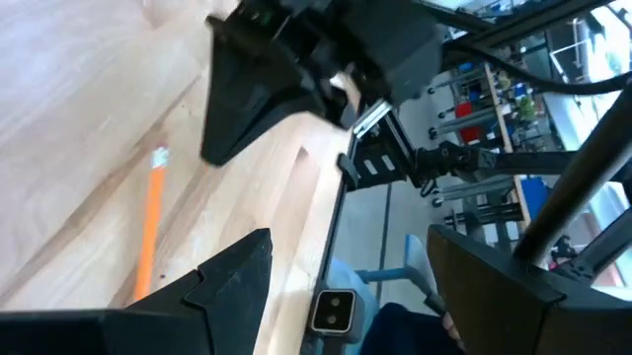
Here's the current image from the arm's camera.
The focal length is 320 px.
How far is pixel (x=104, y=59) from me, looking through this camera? It's roughly 21.8 centimetres from the lens.
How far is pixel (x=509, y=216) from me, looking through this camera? It's roughly 347.6 centimetres from the lens.
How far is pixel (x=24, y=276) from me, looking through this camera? It's roughly 15.9 centimetres from the lens.
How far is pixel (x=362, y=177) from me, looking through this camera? It's roughly 73.1 centimetres from the lens.
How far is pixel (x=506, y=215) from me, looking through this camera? It's roughly 349.0 centimetres from the lens.
